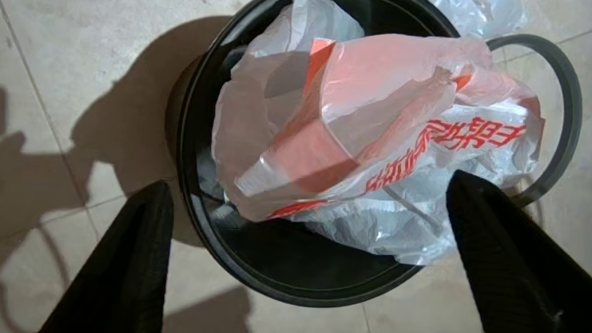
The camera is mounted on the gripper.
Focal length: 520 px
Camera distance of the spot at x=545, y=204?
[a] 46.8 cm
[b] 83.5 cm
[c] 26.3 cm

b

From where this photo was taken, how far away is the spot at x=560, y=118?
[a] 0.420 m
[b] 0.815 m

b

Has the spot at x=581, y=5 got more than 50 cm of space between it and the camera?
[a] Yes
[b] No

a

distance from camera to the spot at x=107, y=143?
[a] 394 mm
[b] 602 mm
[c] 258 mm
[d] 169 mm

b

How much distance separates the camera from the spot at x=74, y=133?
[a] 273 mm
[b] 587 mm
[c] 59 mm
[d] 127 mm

b

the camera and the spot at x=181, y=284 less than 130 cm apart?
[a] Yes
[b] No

a

